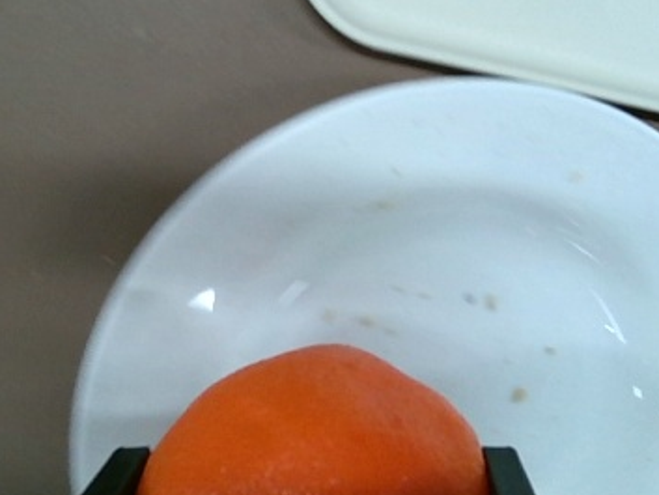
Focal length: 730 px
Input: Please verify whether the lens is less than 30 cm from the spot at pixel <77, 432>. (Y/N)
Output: Y
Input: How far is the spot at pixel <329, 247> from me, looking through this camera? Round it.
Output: 23 cm
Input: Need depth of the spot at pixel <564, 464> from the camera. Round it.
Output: 27 cm
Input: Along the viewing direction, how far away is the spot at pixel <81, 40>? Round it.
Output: 21 cm
